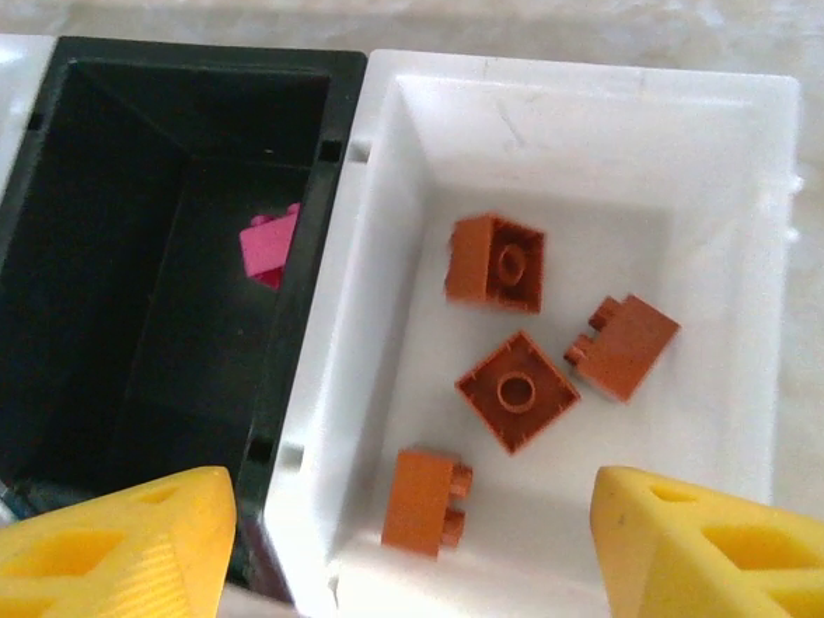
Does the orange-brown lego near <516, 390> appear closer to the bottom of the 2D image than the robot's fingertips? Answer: No.
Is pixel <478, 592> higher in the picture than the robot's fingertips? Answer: No.
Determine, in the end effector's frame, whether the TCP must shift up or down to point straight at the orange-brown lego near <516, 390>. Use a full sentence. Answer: For pointing at the orange-brown lego near <516, 390>, the required vertical shift in the tool frame is down.
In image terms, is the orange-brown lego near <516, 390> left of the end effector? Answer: no
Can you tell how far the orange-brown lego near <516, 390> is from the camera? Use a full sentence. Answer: The distance between the lens and the orange-brown lego near <516, 390> is 19.6 cm.
